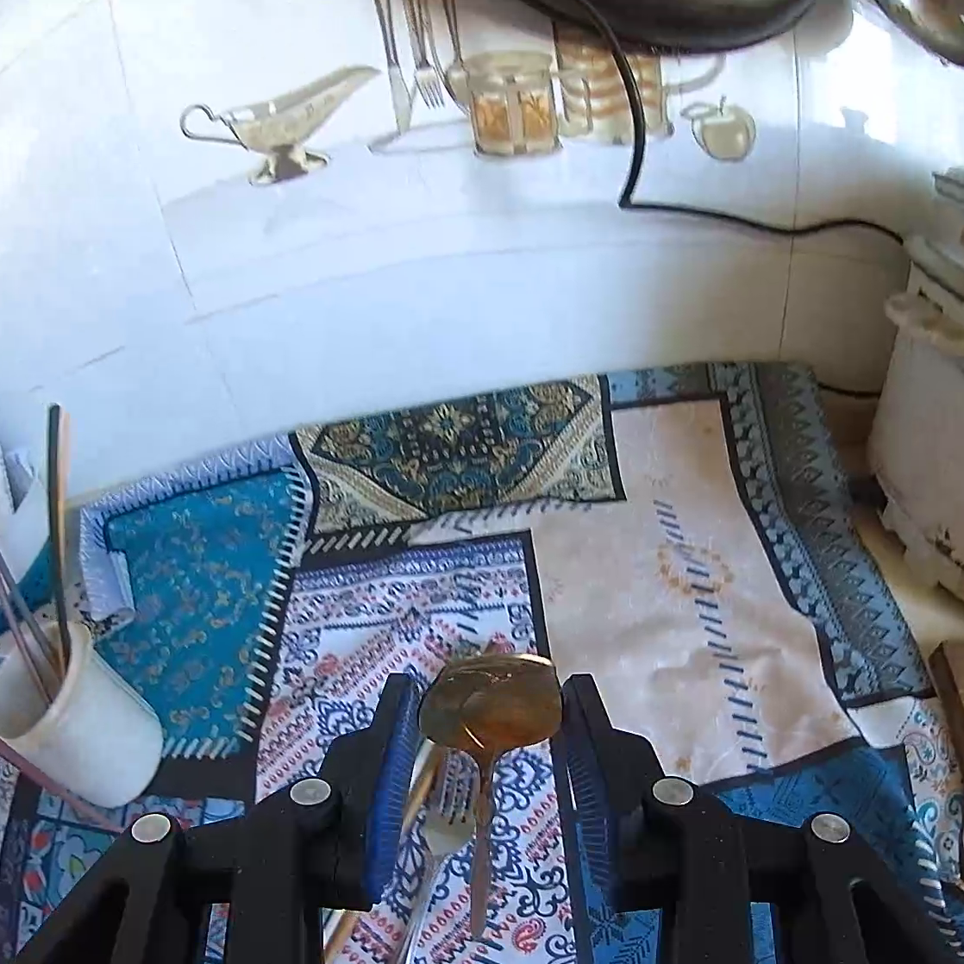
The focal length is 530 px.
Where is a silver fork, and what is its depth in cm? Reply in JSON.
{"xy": [447, 825], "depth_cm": 23.7}
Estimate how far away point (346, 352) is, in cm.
35.6
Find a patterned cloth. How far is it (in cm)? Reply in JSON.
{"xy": [524, 443], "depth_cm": 39.9}
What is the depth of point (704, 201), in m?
0.272
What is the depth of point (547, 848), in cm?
22.4
